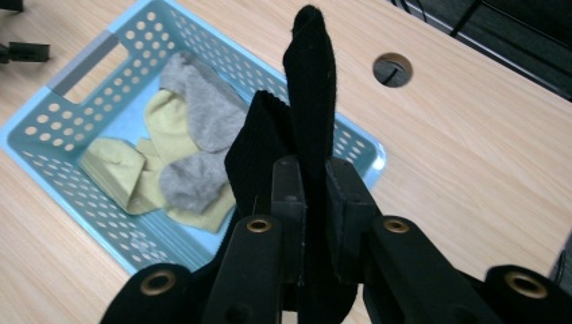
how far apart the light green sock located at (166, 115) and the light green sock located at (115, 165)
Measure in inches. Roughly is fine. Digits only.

3

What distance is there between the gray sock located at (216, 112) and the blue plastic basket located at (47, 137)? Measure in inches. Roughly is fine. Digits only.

7

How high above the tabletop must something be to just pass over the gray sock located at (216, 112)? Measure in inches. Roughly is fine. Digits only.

1

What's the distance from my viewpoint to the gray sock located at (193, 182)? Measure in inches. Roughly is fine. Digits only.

12

